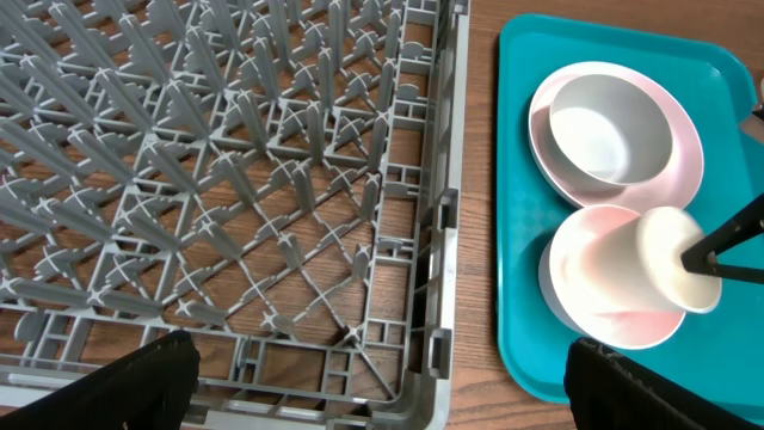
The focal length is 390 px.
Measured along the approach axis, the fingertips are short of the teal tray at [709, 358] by 18.8 centimeters.
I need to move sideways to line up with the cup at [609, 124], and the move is 24.3 centimeters right.
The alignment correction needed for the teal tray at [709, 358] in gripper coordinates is 29.9 centimeters right and 19.9 centimeters down.
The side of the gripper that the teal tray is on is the right.
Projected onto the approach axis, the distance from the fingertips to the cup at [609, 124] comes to 34.5 centimeters.
